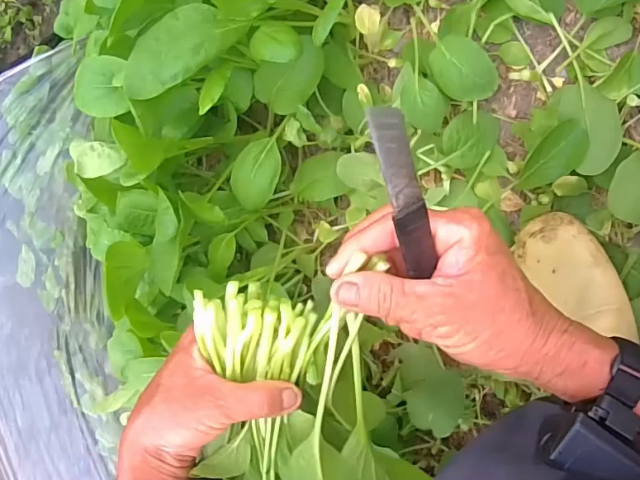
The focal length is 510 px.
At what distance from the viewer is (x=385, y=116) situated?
22.3 centimetres

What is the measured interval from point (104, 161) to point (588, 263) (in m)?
0.49

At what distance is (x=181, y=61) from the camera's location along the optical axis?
0.39 metres

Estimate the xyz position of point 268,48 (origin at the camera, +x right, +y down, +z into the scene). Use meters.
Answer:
(-0.048, -0.160, 0.405)

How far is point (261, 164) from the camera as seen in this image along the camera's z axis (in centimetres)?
49.2

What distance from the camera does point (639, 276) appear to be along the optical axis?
401 millimetres

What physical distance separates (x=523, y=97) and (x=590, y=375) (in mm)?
276

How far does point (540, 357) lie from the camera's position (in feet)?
0.85

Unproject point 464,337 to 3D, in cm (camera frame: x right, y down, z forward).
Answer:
(7.7, 5.4, 26.3)

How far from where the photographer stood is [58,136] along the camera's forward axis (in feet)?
3.42

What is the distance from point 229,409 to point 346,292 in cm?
11.3

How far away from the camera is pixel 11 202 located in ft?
3.30

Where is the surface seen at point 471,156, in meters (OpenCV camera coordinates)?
(0.141, -0.079, 0.459)

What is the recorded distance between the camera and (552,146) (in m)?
0.40

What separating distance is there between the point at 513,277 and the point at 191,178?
0.49 metres

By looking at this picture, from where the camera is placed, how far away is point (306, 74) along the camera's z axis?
18.55 inches

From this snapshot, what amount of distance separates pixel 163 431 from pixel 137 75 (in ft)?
0.95
